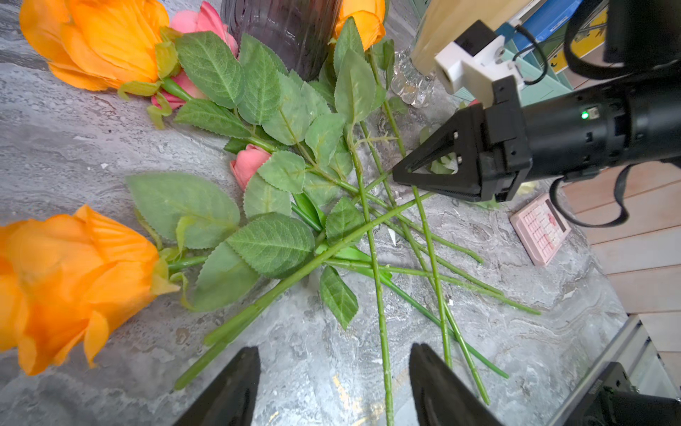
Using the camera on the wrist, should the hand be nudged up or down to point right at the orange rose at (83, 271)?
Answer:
up
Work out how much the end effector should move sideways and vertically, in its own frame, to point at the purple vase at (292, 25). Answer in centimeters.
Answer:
left: 3.5 / up: 13.1
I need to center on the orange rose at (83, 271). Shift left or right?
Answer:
left
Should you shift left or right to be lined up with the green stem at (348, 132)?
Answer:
right
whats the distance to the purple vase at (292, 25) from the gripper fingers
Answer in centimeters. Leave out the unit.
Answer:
22.3
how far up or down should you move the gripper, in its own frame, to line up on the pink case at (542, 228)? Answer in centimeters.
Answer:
down: 9.8
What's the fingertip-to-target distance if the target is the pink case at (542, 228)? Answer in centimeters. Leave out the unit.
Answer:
43.9
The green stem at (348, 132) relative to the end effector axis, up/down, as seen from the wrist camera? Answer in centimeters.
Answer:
up: 5.5
